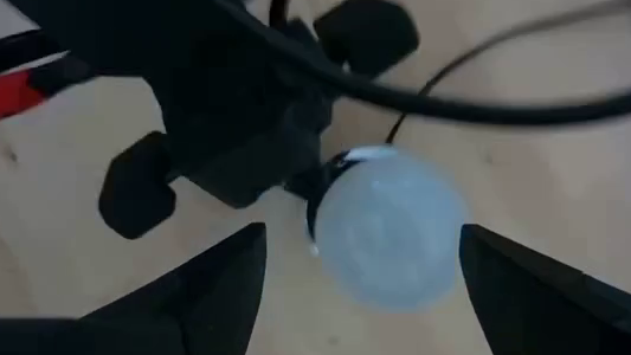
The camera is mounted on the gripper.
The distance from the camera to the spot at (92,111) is 29.8 cm.
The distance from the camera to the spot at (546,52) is 27.0 cm.
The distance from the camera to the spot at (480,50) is 27.4 cm.
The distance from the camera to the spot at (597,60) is 26.7 cm.
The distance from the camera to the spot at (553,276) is 7.1 cm.
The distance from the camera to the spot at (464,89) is 27.5 cm.
